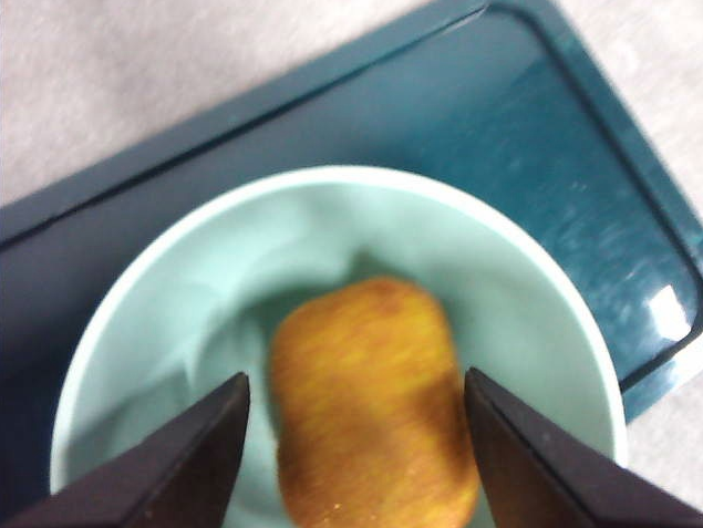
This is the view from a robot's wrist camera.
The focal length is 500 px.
Q1. How far is the bowl at (x=329, y=236) from the yellow-brown fruit at (x=371, y=402)?
A1. Roughly 5.2 centimeters in a straight line.

Q2. Need the farther of the surface at (x=79, y=133) and the surface at (x=136, y=271) from the camera.
A2. That's the surface at (x=79, y=133).

Q3. Does the yellow-brown fruit at (x=371, y=402) lie beyond 26 centimeters of the camera?
A3. No

Q4. how far apart the surface at (x=79, y=133) and the surface at (x=558, y=97)
A4. It comes to 16.9 centimeters.

Q5. What's the camera's distance to the surface at (x=558, y=97)?
A5. Maybe 18.8 centimeters.

Q6. Could you tell me how far apart the surface at (x=233, y=330) and the surface at (x=472, y=261) really are?
A6. Estimated: 7.7 centimeters.

Q7. Guess how far the surface at (x=233, y=330) is from the lens.
A7. The surface at (x=233, y=330) sits about 15.9 centimeters away.

